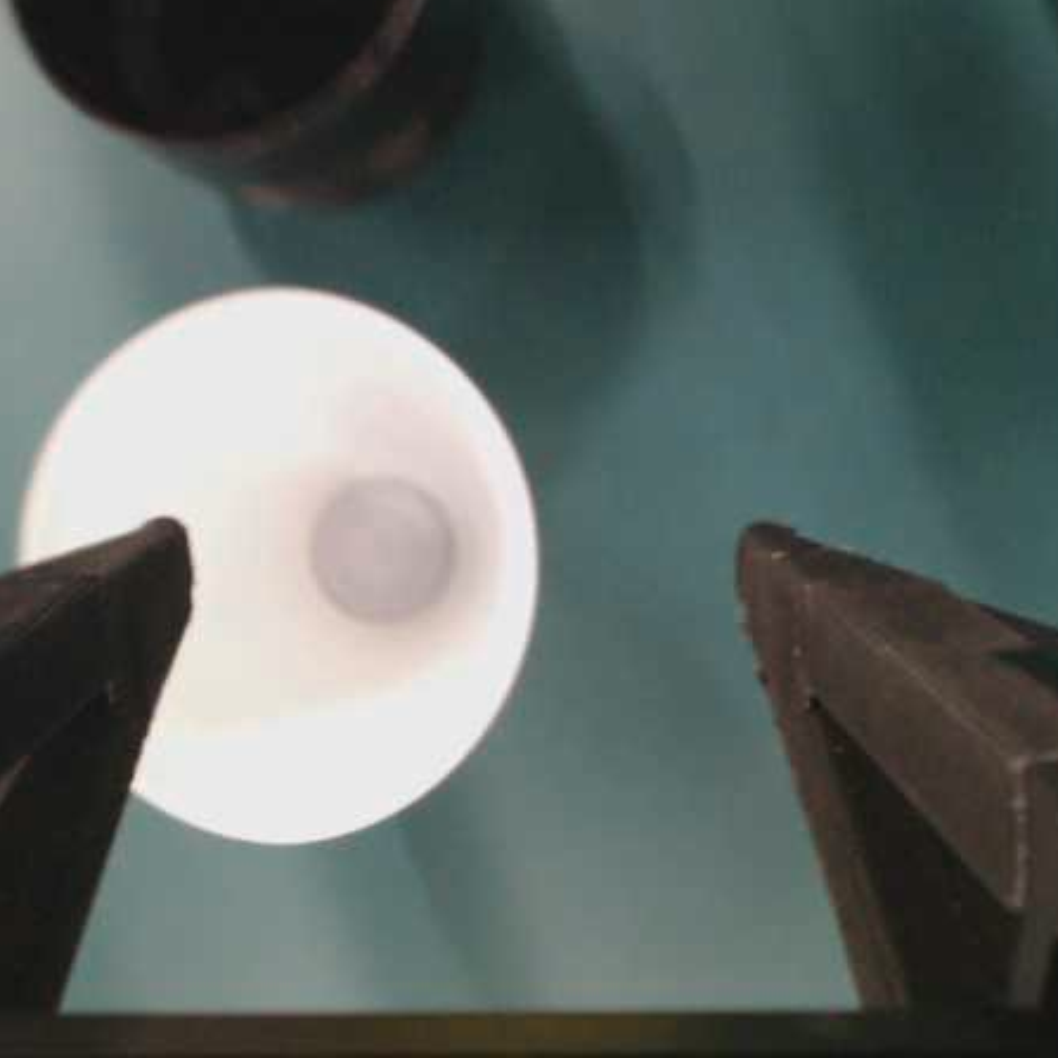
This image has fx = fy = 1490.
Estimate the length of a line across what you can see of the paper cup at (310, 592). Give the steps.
Actual size: about 8.1 cm
Edge pixels: (170, 316), (415, 800)
Size in the image = sqrt((415 - 170)^2 + (800 - 316)^2) = 542 px
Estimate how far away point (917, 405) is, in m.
0.28
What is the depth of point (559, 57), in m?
0.28
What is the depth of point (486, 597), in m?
0.24
